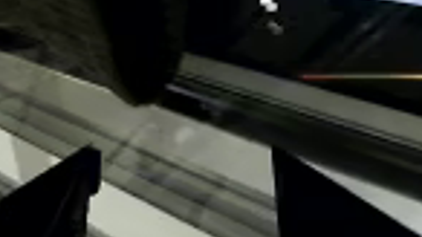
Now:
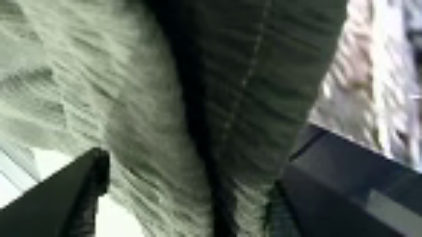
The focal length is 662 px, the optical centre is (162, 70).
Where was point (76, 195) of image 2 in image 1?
on the gripper
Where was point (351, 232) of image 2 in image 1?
on the gripper
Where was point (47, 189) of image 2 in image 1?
on the gripper
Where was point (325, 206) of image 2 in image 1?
on the gripper
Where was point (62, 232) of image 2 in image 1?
on the gripper
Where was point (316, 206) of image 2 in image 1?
on the gripper
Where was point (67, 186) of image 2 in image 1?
on the gripper
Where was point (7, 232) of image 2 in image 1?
on the gripper
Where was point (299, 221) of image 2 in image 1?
on the gripper
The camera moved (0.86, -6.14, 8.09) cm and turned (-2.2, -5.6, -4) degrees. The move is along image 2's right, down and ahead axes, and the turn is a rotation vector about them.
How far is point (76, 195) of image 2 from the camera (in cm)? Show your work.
Same point in image 1: it moves with the camera, so can't triangulate
Depth ~ 13.4 cm
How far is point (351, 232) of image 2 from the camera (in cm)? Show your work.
Same point in image 1: it moves with the camera, so can't triangulate
Depth ~ 11.7 cm
